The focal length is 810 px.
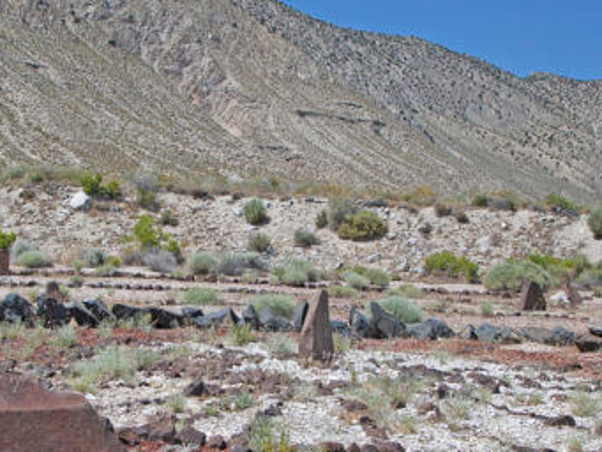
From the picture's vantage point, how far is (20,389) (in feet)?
11.0

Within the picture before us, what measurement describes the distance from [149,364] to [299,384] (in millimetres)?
2084

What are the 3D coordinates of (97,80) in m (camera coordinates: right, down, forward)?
(-16.65, -11.90, 66.11)

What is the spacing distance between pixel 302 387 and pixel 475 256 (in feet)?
80.1

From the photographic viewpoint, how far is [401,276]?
99.5ft

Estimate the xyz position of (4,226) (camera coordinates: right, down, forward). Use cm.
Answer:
(-1186, 3, 3174)

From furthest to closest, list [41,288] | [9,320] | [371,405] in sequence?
[41,288]
[9,320]
[371,405]

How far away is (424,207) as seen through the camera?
119 ft

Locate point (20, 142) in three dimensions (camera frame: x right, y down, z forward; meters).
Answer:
(-18.24, -5.45, 51.90)

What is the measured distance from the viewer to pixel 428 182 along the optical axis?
67.9 metres

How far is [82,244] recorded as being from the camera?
102 ft

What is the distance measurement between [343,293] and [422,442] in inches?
640

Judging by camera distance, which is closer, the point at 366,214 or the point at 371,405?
the point at 371,405

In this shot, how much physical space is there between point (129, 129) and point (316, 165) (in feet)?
50.2

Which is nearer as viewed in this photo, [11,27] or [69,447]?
[69,447]

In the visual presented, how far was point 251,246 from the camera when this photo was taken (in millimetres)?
32565

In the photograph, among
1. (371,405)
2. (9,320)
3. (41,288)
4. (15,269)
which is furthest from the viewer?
(15,269)

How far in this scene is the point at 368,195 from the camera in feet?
128

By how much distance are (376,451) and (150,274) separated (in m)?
19.0

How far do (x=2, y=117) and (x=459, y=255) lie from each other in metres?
35.0

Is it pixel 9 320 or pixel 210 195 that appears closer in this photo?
pixel 9 320

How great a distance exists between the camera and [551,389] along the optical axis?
1042 cm

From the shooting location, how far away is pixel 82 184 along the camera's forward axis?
35.2 metres
